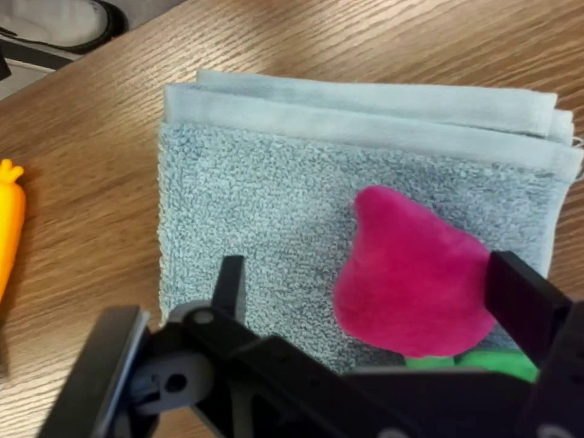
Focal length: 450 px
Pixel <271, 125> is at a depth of 196 mm.
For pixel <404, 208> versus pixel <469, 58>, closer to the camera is pixel <404, 208>.
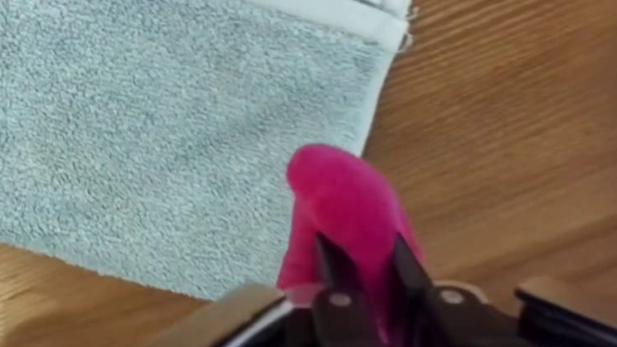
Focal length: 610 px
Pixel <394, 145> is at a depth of 303 mm.
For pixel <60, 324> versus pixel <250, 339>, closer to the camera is pixel <250, 339>.
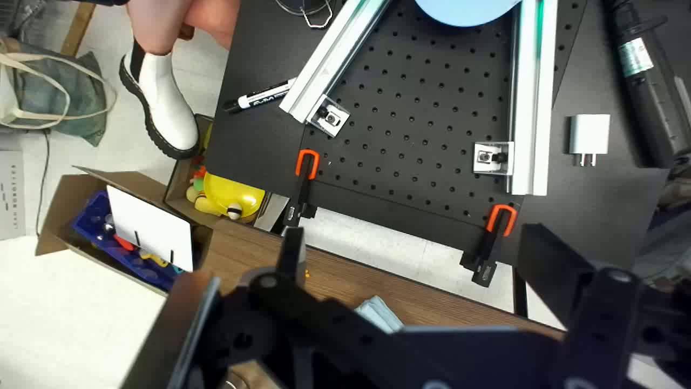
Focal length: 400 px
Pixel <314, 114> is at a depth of 530 mm.
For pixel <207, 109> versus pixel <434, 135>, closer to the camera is pixel <434, 135>.
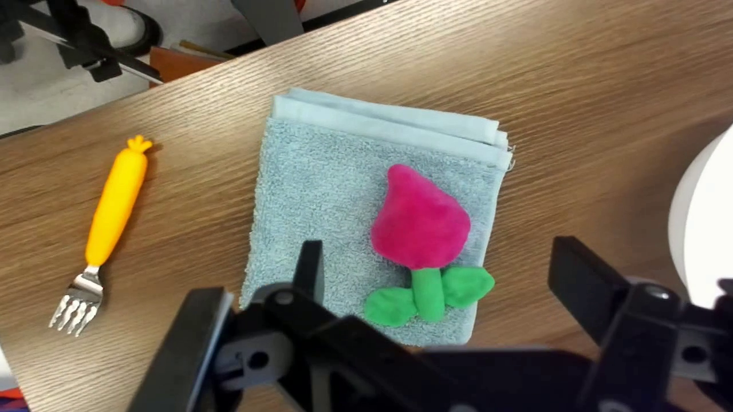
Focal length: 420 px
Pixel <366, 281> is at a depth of 311 mm.
